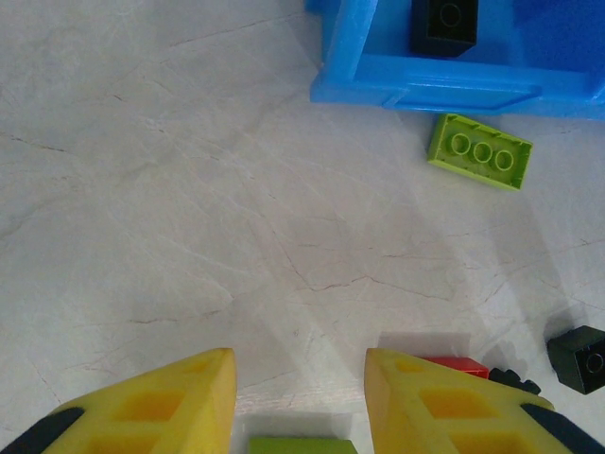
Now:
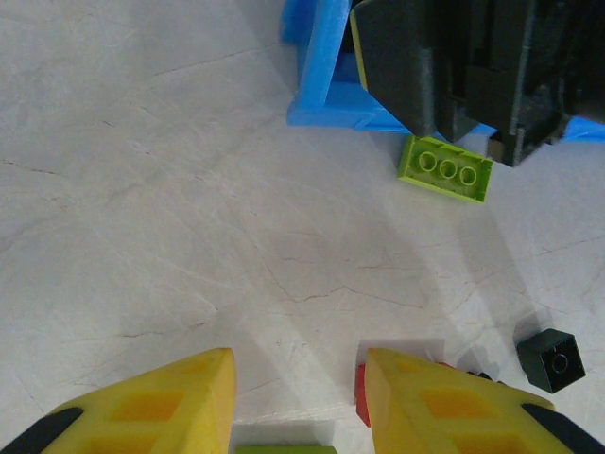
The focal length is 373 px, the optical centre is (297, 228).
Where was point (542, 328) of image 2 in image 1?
[575, 325]
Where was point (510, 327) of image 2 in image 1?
[541, 323]
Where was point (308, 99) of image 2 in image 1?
[336, 73]
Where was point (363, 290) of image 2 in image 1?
[386, 280]
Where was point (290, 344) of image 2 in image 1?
[308, 335]
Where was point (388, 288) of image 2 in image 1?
[413, 278]
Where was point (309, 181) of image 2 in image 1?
[332, 163]
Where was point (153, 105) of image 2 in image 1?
[167, 79]
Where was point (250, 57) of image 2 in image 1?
[272, 27]
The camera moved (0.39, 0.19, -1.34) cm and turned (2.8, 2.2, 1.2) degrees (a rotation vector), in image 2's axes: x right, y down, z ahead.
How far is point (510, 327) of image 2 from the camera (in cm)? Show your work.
In image 1: (541, 323)
Lens distortion: small
With the camera's turn undone = (541, 323) rotated by (-2.8, -2.2, -1.2) degrees = (526, 335)
Disparity in x = 526 - 510 = 16 px
Pixels from centre = 526 - 297 = 229 px
Depth = (focal length * move right - pixels from centre * move ahead) / disparity = (373 * 0.39 - 229 * (-1.34)) / 16 = (145.47 - (-306.86)) / 16 = 452.33 / 16 = 28.3 cm
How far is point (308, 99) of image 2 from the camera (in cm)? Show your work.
In image 1: (336, 73)
Lens distortion: small
With the camera's turn undone = (336, 73) rotated by (-2.8, -2.2, -1.2) degrees = (318, 94)
Disparity in x = 318 - 308 = 10 px
Pixels from centre = 318 - 297 = 21 px
Depth = (focal length * move right - pixels from centre * move ahead) / disparity = (373 * 0.39 - 21 * (-1.34)) / 10 = (145.47 - (-28.14)) / 10 = 173.61 / 10 = 17.4 cm
